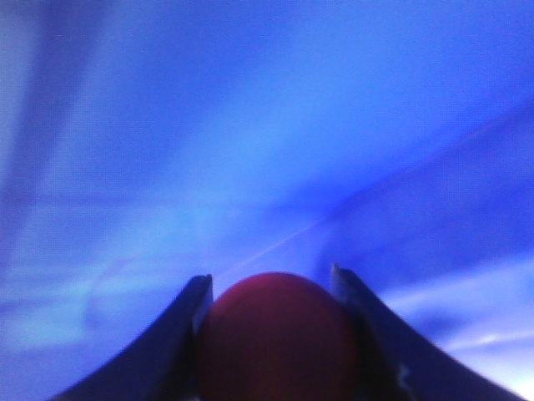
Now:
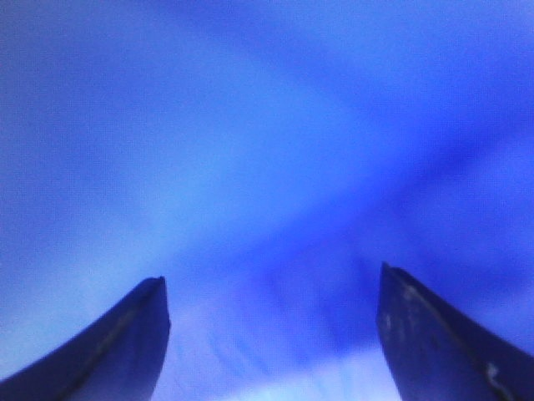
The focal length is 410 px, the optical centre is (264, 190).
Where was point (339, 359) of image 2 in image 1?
[505, 258]
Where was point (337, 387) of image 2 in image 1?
[501, 288]
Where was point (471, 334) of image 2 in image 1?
on the gripper
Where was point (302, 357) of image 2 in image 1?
[452, 258]
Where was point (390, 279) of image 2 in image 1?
on the gripper
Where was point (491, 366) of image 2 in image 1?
on the gripper
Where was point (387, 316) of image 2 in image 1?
on the gripper
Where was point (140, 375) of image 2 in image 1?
on the gripper
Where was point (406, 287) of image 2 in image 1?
on the gripper
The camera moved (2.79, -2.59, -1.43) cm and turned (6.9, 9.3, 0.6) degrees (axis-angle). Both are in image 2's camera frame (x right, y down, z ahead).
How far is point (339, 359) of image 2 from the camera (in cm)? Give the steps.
In image 1: (505, 258)
Lens distortion: small
With the camera's turn undone = (505, 258) rotated by (-6.9, -9.3, -0.6) degrees = (428, 301)
Disparity in x = 428 - 339 = 89 px
Pixels from centre = 428 - 264 = 164 px
Depth = (focal length * move right - pixels from centre * move ahead) / disparity = (410 * 2.79 - 164 * (-1.43)) / 89 = (1143.9 - (-234.52)) / 89 = 1378.42 / 89 = 15.5 cm
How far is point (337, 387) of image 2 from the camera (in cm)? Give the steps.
In image 1: (501, 288)
Lens distortion: small
With the camera's turn undone = (501, 288) rotated by (-6.9, -9.3, -0.6) degrees = (427, 330)
Disparity in x = 427 - 337 = 90 px
Pixels from centre = 427 - 264 = 163 px
Depth = (focal length * move right - pixels from centre * move ahead) / disparity = (410 * 2.79 - 163 * (-1.43)) / 90 = (1143.9 - (-233.09)) / 90 = 1376.99 / 90 = 15.3 cm
